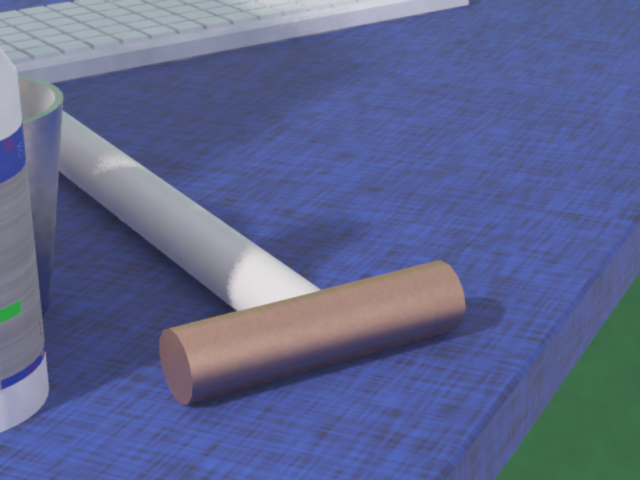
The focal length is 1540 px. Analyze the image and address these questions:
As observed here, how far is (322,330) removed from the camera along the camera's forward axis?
0.533 metres

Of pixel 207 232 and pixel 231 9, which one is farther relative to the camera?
pixel 231 9

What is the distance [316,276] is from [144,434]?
0.139m

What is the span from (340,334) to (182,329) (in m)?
0.057

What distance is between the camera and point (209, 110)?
83.6 centimetres

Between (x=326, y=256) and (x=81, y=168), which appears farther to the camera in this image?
(x=81, y=168)

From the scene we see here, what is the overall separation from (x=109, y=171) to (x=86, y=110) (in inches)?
6.76

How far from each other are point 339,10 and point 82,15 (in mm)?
163

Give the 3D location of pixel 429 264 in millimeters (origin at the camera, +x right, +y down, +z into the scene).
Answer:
(40, 9, 565)

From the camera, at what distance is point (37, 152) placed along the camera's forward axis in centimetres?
55.7

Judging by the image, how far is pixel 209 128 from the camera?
80.7 centimetres

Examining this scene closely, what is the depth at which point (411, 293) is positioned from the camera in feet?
1.808

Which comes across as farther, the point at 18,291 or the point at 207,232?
the point at 207,232

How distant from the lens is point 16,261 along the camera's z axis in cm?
49.9

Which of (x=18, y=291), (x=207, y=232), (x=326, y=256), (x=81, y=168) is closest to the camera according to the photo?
(x=18, y=291)

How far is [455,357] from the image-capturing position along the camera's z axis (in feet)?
1.815

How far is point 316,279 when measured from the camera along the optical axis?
2.037ft

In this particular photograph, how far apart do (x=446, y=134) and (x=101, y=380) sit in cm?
30.3

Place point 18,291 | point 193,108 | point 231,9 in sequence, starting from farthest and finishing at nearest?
point 231,9, point 193,108, point 18,291

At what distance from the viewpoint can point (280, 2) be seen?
0.993 meters

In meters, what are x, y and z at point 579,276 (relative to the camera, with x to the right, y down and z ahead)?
(0.104, 0.015, 0.618)

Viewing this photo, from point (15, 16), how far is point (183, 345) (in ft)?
1.694

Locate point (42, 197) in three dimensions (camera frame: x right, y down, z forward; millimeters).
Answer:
(-103, -16, 568)
